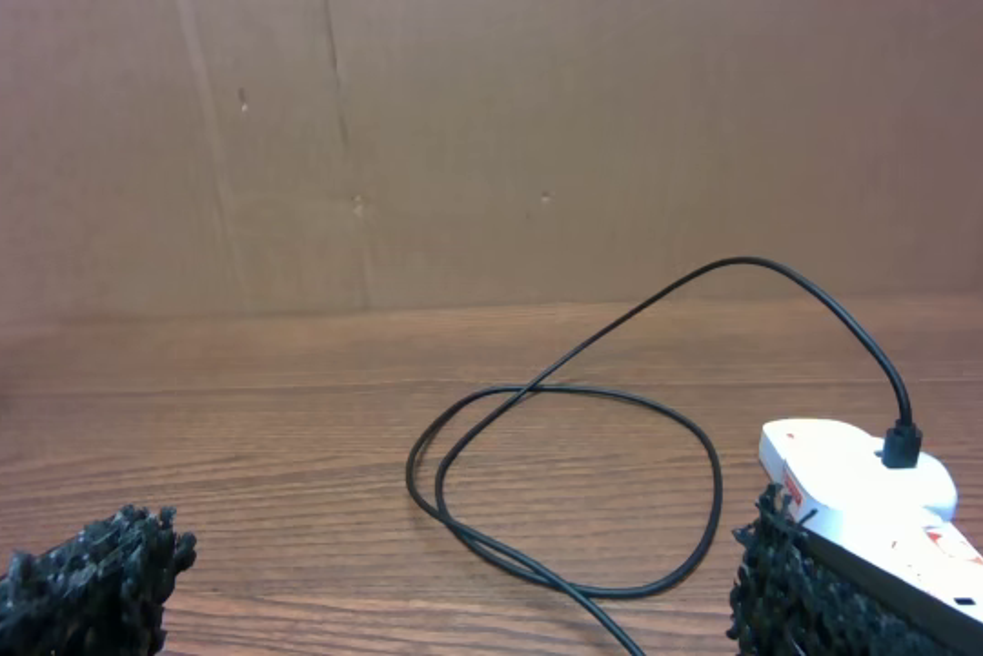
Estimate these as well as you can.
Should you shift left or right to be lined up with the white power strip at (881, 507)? Right!
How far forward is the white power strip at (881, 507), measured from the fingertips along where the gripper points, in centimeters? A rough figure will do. Approx. 14 centimeters.
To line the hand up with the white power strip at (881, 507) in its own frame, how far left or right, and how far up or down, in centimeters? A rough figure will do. 19 centimeters right, then 12 centimeters down.
